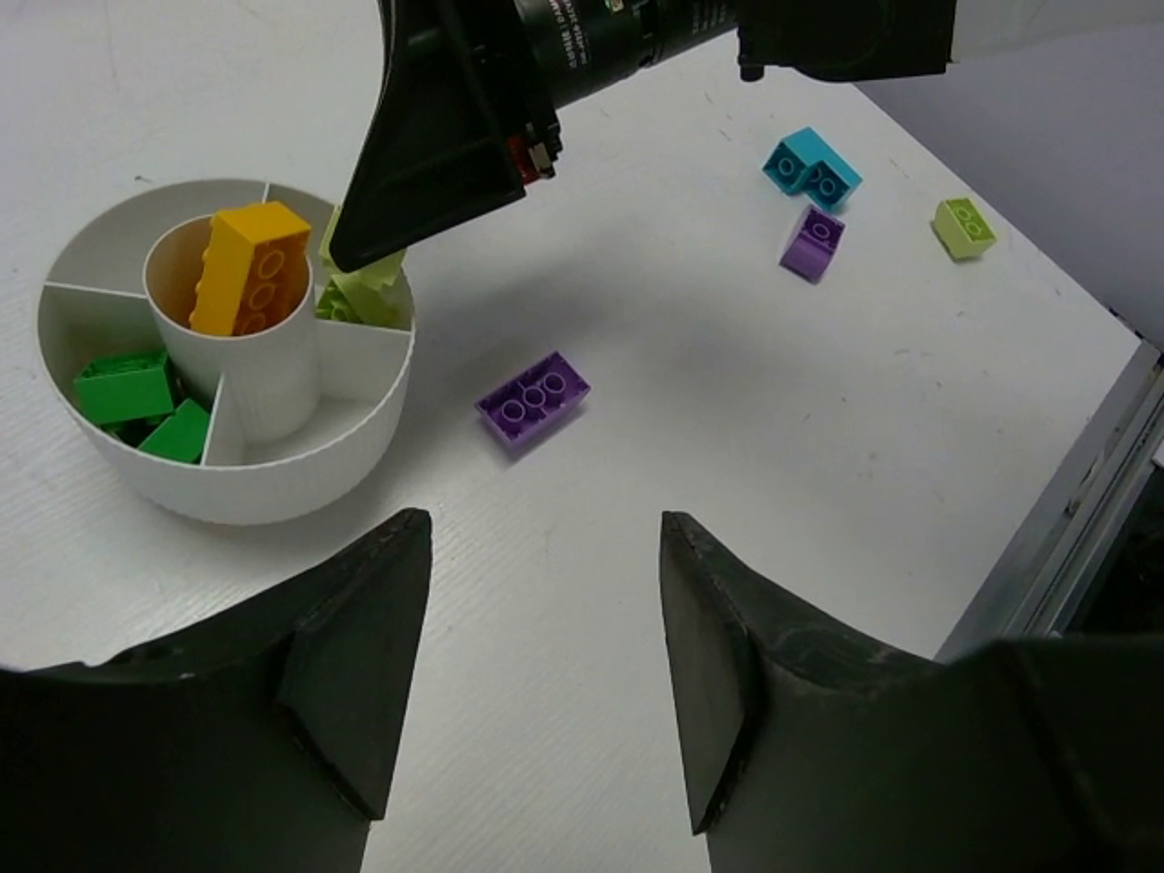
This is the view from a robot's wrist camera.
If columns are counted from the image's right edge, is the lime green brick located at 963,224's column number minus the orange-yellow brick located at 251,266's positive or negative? negative
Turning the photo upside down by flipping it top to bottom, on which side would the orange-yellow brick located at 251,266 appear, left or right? left
